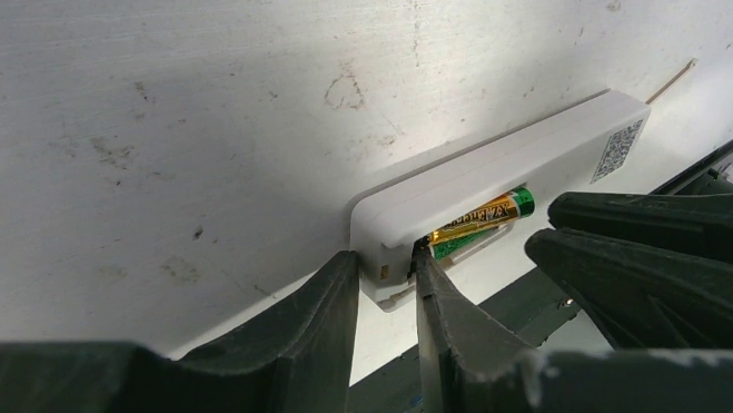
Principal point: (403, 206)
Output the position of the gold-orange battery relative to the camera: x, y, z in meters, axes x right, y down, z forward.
(0.036, 0.000, 0.161)
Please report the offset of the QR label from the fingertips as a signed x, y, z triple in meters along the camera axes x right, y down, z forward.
(0.100, -0.046, 0.057)
